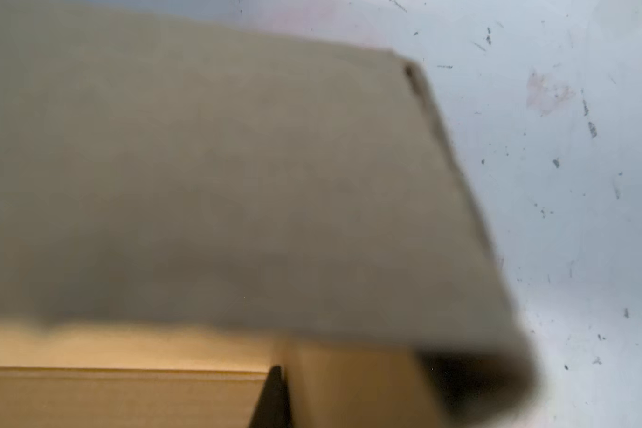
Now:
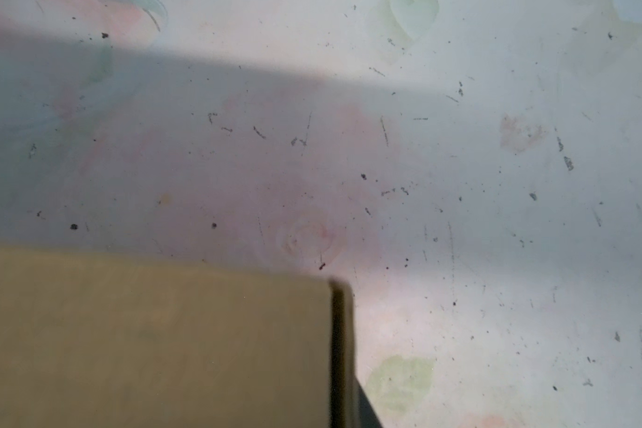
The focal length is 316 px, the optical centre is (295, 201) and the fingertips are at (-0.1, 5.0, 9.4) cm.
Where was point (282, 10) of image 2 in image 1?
out of view
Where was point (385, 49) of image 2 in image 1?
out of view
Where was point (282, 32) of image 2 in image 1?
out of view
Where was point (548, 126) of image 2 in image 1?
[575, 87]
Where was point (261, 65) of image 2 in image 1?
out of view
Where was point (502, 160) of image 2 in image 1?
[528, 121]
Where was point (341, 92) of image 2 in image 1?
[356, 25]
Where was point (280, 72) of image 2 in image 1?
out of view
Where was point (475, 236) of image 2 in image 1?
[496, 204]
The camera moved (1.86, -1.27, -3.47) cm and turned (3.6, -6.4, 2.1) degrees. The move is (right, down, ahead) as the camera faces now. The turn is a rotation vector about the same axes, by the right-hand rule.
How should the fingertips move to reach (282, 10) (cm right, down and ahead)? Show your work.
Match in image 1: out of view, so can't triangulate
Depth ≈ 20.9 cm
Right of the camera ≈ -0.8 cm
Down from the camera ≈ -11.9 cm
Offset = (right, down, depth) − fingertips = (-0.8, -11.9, 20.9) − (-0.1, 5.0, 9.4) = (-0.7, -16.9, 11.5) cm
Would closing now pinch that exact spot? no
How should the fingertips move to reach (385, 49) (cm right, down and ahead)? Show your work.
Match in image 1: out of view, so can't triangulate
Depth ≈ 20.8 cm
Right of the camera ≈ 5.9 cm
Down from the camera ≈ -9.4 cm
Offset = (right, down, depth) − fingertips = (5.9, -9.4, 20.8) − (-0.1, 5.0, 9.4) = (6.0, -14.4, 11.4) cm
Would closing now pinch that exact spot? no
